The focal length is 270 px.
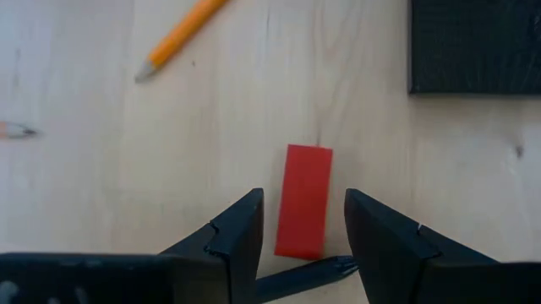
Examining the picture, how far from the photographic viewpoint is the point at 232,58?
14.0 centimetres

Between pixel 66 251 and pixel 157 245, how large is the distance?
0.048 m

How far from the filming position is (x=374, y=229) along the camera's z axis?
0.074 meters

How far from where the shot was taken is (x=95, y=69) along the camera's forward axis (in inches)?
5.79

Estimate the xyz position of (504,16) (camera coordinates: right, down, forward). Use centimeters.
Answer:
(11.0, -6.6, 12.9)

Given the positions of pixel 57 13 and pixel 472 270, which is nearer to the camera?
pixel 472 270

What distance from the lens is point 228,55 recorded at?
141 mm

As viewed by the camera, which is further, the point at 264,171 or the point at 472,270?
the point at 264,171

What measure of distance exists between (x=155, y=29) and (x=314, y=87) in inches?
3.59

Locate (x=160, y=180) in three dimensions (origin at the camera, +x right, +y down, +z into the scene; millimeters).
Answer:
(-56, 13, 136)

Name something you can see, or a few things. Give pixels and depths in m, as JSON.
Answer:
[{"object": "black pen", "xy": [305, 276], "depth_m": 0.120}, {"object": "small red block", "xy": [302, 200], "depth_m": 0.123}]

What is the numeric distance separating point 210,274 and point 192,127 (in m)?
0.101

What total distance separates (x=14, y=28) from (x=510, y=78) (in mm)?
260

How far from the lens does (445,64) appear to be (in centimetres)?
12.6

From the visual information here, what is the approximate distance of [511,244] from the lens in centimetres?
11.7

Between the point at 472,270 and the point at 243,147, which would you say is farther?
the point at 243,147

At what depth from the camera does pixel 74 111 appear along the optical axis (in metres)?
0.145

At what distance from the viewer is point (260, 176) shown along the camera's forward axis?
0.431ft
